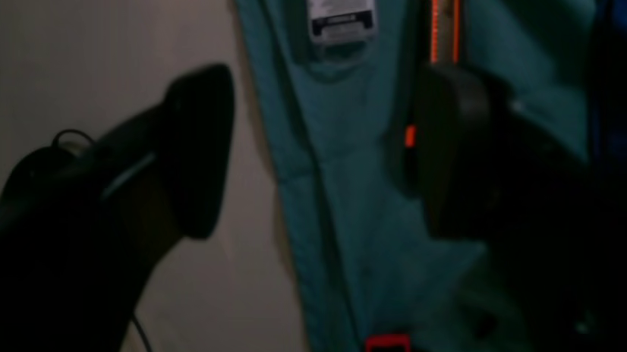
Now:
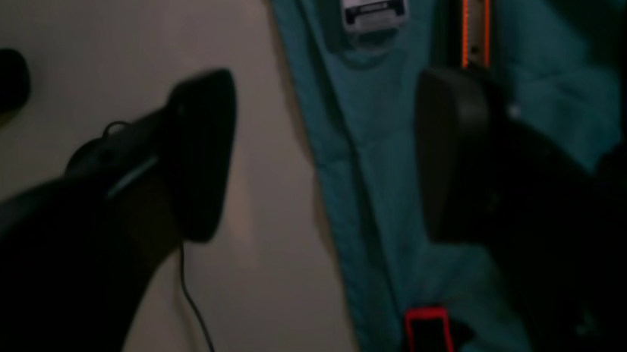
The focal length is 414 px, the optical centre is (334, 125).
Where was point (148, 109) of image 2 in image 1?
[104, 118]
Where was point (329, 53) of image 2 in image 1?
[294, 64]
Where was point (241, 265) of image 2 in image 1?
[195, 286]
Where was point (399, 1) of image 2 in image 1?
[367, 14]
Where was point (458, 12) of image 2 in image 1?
[427, 27]
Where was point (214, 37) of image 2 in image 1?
[177, 45]
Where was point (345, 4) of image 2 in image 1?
[312, 15]
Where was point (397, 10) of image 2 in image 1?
[365, 23]
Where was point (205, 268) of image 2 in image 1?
[157, 288]
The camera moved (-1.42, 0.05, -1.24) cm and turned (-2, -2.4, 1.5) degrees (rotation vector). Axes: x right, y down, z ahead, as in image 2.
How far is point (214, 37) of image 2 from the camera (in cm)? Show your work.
Same point in image 1: (177, 45)
Lens distortion: small
With the camera's turn undone = (177, 45) rotated by (2, 2.4, -1.5) degrees = (193, 35)
Shift in x = 193 - 214 = -21 px
Pixels from centre = 193 - 334 = -141 px
Depth = (focal length × move right - pixels from centre × move ahead) / shift = (414 × (-1.42) - (-141) × (-1.24)) / (-21) = (-587.88 - 174.84) / (-21) = -762.72 / (-21) = 36.3 cm
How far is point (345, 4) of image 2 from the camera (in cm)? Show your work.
Same point in image 1: (312, 15)
Lens distortion: small
With the camera's turn undone = (312, 15) rotated by (2, 2.4, -1.5) degrees = (326, 0)
Shift in x = 326 - 345 = -19 px
Pixels from centre = 326 - 334 = -8 px
Depth = (focal length × move right - pixels from centre × move ahead) / shift = (414 × (-1.42) - (-8) × (-1.24)) / (-19) = (-587.88 - 9.92) / (-19) = -597.8 / (-19) = 31.5 cm
